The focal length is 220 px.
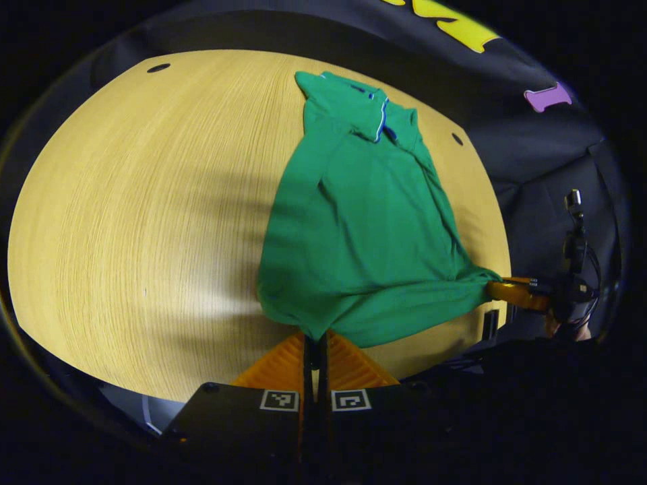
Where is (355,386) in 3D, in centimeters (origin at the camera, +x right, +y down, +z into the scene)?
(1.5, 7.3, 7.5)

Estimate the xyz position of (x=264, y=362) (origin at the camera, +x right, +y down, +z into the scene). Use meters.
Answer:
(-0.031, 0.072, 0.094)

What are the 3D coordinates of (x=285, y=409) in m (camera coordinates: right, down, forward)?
(-0.013, 0.067, 0.053)

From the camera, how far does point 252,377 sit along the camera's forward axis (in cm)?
8.0

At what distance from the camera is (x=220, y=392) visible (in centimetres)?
5.8

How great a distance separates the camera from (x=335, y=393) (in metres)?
0.06

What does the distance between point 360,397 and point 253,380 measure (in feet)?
0.16

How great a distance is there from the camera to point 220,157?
213 mm

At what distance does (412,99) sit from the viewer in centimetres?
44.4

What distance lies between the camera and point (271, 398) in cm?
6.0

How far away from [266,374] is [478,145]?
33.47 inches

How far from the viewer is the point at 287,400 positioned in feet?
0.19

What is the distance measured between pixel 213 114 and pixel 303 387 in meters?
0.34

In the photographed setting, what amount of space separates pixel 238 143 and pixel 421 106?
53.4 cm

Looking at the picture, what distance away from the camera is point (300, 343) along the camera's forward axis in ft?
0.38

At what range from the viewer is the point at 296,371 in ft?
0.29

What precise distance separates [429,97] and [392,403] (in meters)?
0.71

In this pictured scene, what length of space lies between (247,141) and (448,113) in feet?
2.02
